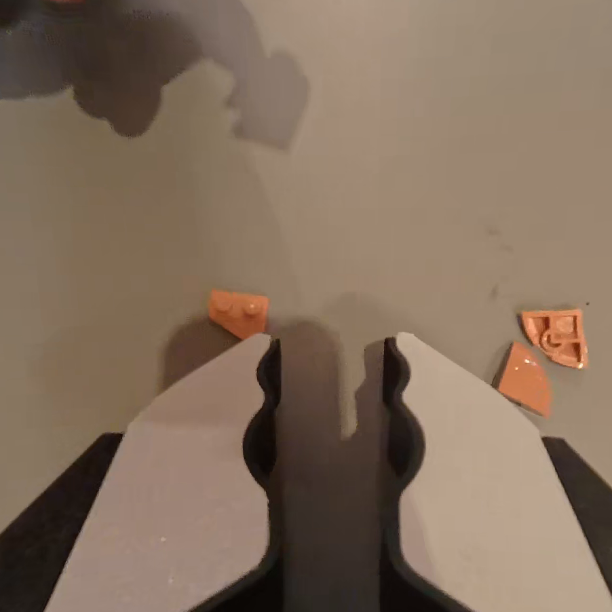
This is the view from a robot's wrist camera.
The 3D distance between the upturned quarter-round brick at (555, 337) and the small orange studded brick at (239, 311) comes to 3 inches.
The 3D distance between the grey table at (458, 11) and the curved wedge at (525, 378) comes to 5 inches.
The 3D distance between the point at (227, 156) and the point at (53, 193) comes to 2 inches.
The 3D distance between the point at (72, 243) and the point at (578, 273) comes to 6 inches.
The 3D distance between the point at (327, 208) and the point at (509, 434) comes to 4 inches.
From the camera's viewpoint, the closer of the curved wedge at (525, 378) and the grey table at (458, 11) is the curved wedge.
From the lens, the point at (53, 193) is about 7 inches away.
